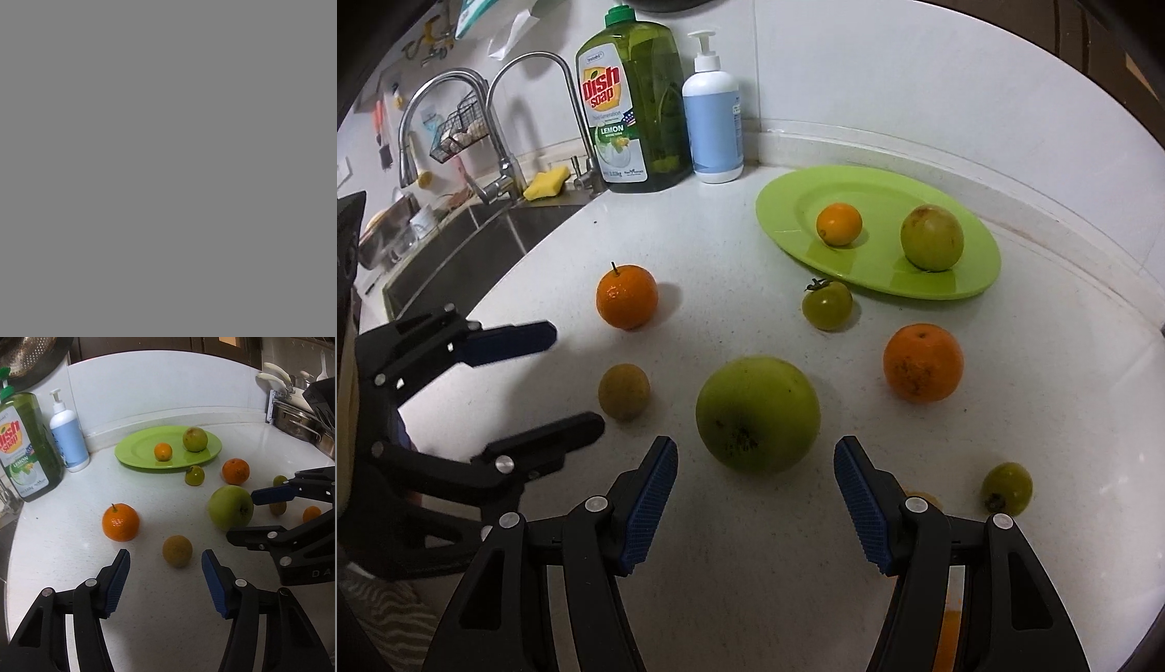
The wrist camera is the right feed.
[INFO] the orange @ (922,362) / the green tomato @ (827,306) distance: 6.3 centimetres
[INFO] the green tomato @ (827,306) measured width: 2.8 centimetres
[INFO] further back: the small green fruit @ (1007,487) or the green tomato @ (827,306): The green tomato
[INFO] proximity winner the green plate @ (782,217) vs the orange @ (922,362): The orange
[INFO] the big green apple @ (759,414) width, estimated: 4.8 centimetres
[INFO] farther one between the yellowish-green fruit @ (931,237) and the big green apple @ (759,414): The yellowish-green fruit
